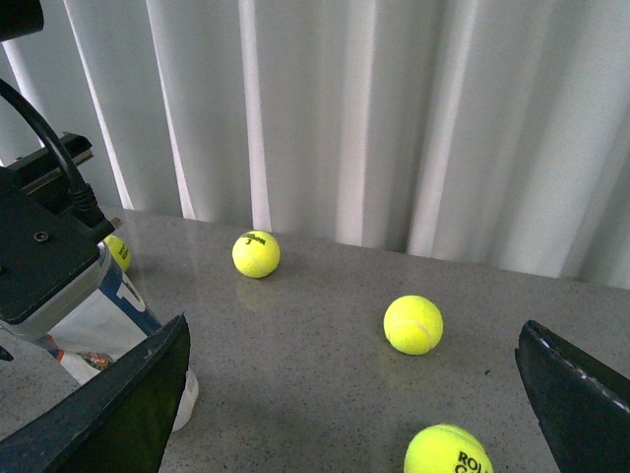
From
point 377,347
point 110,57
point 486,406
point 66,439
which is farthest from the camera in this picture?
point 110,57

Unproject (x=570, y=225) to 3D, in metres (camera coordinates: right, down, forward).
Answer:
(0.374, -0.024, 0.570)

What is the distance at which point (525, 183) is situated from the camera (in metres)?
0.584

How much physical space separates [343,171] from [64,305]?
50.8 cm

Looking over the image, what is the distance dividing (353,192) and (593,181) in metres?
0.334

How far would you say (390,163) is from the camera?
1.989ft

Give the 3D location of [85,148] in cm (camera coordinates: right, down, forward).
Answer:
(-14.8, -6.0, 24.9)

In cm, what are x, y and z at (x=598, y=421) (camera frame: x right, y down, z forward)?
(5.4, 3.4, 7.4)

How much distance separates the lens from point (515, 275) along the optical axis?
613 mm

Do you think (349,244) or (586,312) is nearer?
(586,312)

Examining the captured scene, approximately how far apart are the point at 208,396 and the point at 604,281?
62.4cm

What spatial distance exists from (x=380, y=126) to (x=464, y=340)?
0.314 metres

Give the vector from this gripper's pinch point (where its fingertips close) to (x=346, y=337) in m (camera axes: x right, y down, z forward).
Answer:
(0.031, 0.096, 0.384)

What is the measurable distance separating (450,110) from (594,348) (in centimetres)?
35.1

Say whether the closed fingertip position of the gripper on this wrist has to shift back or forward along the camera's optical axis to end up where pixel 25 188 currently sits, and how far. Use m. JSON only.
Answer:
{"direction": "forward", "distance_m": 0.097}

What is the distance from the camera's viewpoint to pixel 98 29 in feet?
1.914

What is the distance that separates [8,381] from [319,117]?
1.714 feet

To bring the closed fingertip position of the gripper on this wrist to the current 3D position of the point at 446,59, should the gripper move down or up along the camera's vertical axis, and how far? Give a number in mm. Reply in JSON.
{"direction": "up", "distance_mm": 262}

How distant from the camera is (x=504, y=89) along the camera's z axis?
51.9 cm

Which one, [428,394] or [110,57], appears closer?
[428,394]

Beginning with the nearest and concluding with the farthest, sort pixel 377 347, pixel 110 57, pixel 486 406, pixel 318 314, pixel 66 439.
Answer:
1. pixel 66 439
2. pixel 486 406
3. pixel 377 347
4. pixel 318 314
5. pixel 110 57

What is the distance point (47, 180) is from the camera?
0.680 feet

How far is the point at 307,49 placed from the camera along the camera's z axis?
0.562 metres

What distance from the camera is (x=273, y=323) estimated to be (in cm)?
50.4

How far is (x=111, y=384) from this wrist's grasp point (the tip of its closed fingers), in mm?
54

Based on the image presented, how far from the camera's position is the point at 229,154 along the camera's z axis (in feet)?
2.260

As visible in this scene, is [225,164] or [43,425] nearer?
[43,425]
